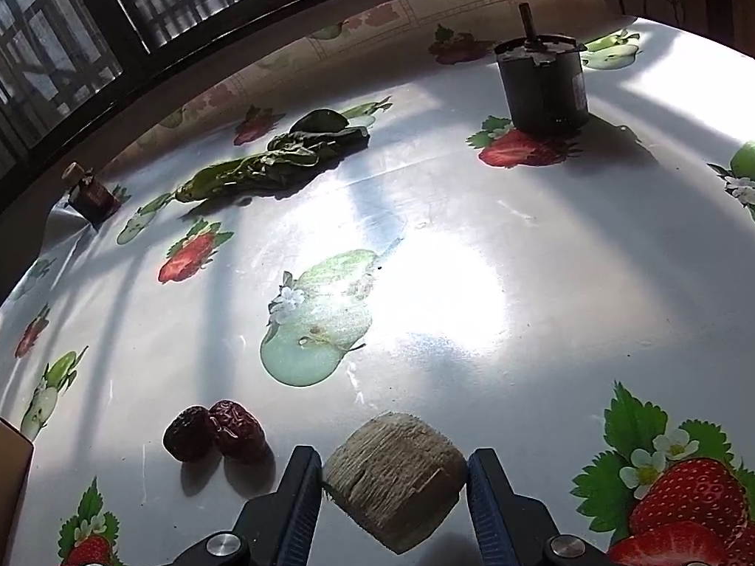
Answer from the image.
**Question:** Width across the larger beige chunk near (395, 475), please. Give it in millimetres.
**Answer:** 32 mm

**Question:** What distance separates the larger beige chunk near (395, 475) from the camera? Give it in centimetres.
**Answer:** 10.6 cm

